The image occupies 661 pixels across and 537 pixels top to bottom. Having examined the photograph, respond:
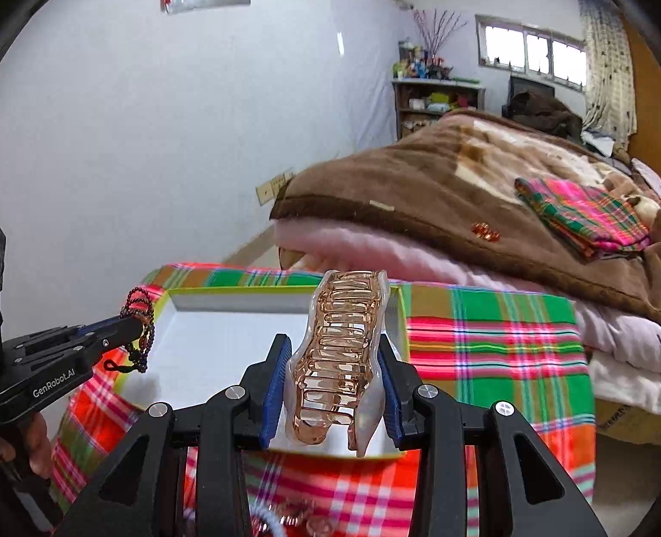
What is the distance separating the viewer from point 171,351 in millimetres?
251

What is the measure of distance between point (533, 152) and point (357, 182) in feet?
2.458

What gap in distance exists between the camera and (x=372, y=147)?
175.8 centimetres

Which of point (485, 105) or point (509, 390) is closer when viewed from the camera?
point (509, 390)

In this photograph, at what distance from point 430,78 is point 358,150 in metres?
0.955

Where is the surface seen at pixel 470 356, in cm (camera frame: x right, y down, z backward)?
(12.6, 7.8, -20.3)

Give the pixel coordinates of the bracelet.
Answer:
[150, 337]

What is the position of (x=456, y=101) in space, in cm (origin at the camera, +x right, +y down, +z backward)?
(100.9, -134.8, -162.7)

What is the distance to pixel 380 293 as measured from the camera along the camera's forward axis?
0.121 m

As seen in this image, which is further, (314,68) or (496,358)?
(314,68)

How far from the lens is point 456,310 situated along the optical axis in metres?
0.242

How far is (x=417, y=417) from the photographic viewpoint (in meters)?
0.065

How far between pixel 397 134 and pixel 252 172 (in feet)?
4.954

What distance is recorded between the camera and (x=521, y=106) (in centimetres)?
130.5

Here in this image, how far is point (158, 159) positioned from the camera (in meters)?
0.694

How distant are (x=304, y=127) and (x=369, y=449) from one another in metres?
1.342

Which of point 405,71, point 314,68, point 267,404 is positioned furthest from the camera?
point 405,71

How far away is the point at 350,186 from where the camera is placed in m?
0.425
